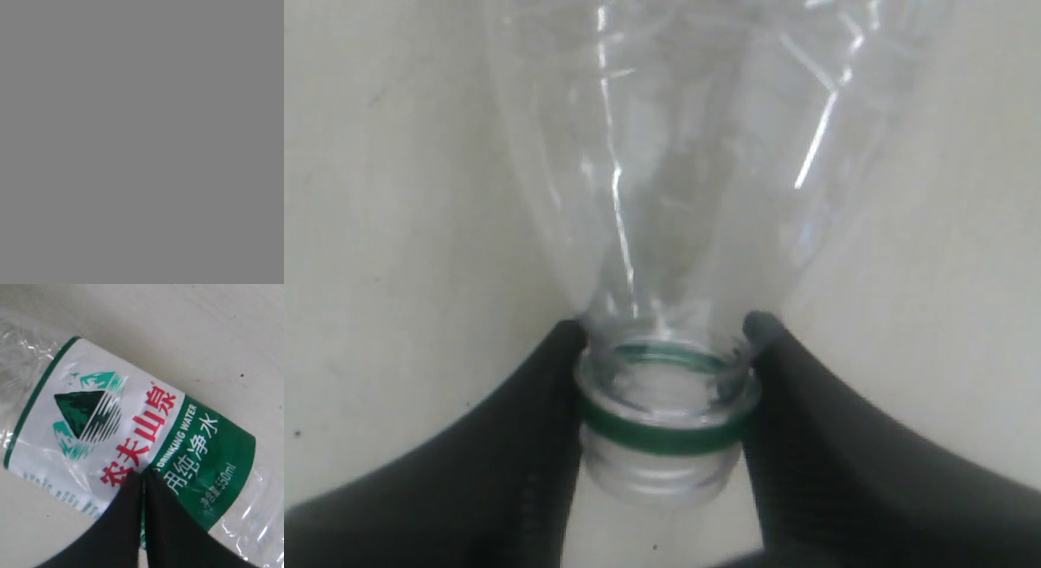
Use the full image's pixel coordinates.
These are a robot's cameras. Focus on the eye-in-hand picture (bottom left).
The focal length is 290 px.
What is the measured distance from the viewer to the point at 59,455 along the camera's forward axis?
0.122m

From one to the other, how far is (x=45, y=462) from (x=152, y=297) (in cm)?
9.2

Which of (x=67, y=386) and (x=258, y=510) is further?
(x=258, y=510)

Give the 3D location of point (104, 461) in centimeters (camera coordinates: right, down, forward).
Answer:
(-1.5, 1.4, 12.1)

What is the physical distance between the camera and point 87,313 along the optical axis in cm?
14.7

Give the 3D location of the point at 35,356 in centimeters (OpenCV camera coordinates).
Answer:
(-4.5, -2.9, 12.3)

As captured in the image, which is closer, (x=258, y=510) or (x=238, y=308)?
(x=238, y=308)

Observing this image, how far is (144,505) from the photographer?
103mm

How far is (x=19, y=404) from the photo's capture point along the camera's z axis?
12.0 centimetres

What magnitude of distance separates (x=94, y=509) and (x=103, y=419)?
4.4 cm

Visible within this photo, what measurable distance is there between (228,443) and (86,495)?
0.219ft

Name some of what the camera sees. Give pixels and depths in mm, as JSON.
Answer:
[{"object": "bottle", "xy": [94, 419], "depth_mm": 118}]

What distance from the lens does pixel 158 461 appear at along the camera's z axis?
4.80 inches

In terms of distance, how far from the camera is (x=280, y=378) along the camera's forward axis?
14.7 cm

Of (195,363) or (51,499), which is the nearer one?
(195,363)

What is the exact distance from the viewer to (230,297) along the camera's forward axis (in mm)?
136

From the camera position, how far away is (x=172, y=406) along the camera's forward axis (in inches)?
5.01

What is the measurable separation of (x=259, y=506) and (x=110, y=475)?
0.329ft
